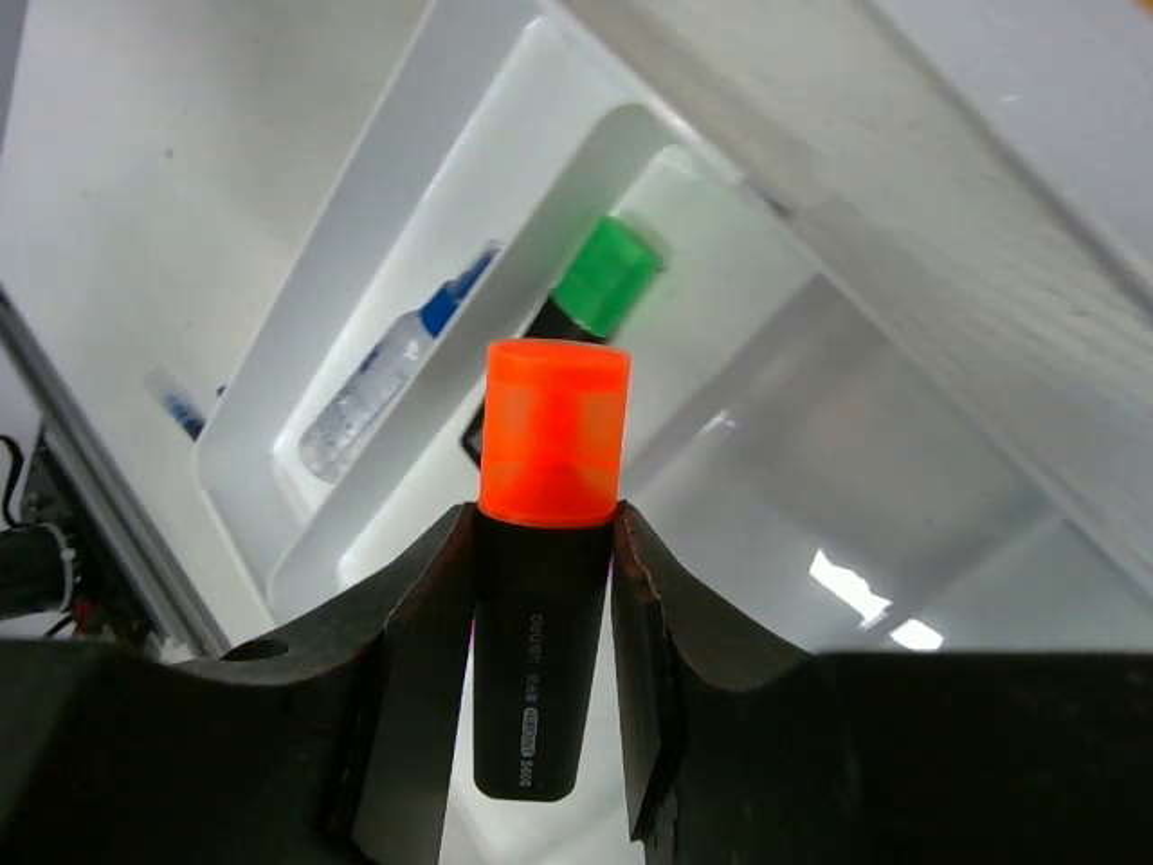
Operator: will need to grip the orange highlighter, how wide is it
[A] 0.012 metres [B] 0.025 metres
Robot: B
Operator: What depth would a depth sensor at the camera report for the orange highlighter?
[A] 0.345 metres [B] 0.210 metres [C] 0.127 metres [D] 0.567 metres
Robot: C
